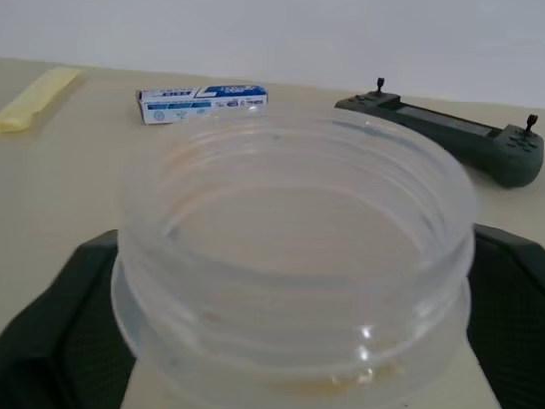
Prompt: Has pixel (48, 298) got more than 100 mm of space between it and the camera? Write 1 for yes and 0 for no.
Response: 0

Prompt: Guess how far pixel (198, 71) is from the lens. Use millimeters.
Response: 671 mm

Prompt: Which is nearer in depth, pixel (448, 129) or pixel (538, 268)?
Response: pixel (538, 268)

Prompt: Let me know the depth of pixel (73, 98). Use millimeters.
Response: 565 mm

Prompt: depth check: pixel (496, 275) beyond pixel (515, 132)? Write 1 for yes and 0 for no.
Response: 0

